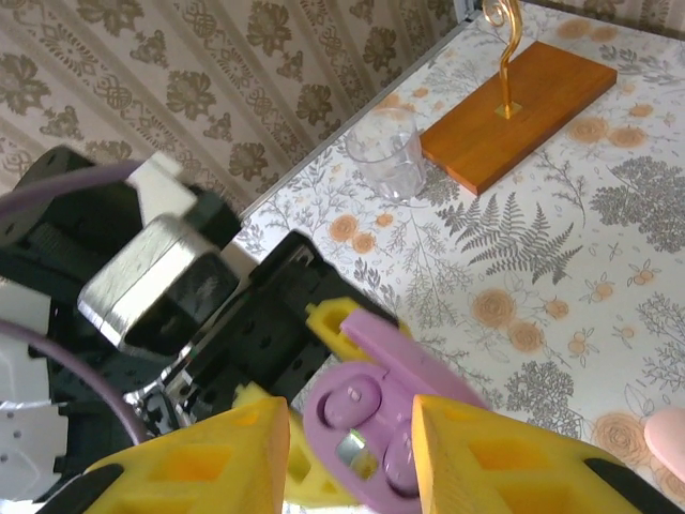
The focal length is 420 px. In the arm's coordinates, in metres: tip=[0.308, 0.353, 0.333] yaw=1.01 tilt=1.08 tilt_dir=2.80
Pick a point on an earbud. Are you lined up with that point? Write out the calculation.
Earbud: pixel (353, 402)
Where the gripper would land if lowered vertically: (497, 501)
Error right in the picture ≈ -0.020 m
Error up in the picture ≈ 0.018 m
Picture right, in the arm's axes = (cos(yaw), sin(yaw)) = (cos(1.01), sin(1.01)) = (0.532, 0.847)
Picture up, in the arm's axes = (-sin(yaw), cos(yaw)) = (-0.847, 0.532)
Move = error right × picture right + error up × picture up = -0.020 × (0.532, 0.847) + 0.018 × (-0.847, 0.532) = (-0.026, -0.007) m
New position = tip + move = (0.308, 0.353) + (-0.026, -0.007) = (0.282, 0.346) m
Distance to move = √((-0.026)² + (-0.007)²) = 0.027 m
Lined up (within 0.02 m)? 0.027 ≥ 0.02, so no
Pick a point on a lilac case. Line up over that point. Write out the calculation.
Lilac case: pixel (405, 372)
Where the gripper would land if lowered vertically: (497, 501)
Error right in the picture ≈ 0.007 m (measured parallel to the ground, though from here the point appears left of the landing spot)
Error up in the picture ≈ 0.017 m
Picture right, in the arm's axes = (cos(yaw), sin(yaw)) = (cos(1.01), sin(1.01)) = (0.532, 0.847)
Picture up, in the arm's axes = (-sin(yaw), cos(yaw)) = (-0.847, 0.532)
Move = error right × picture right + error up × picture up = 0.007 × (0.532, 0.847) + 0.017 × (-0.847, 0.532) = (-0.011, 0.015) m
New position = tip + move = (0.308, 0.353) + (-0.011, 0.015) = (0.297, 0.368) m
Distance to move = √((-0.011)² + 0.015²) = 0.019 m
Already lined up (within 0.02 m)? 0.019 < 0.02, so yes
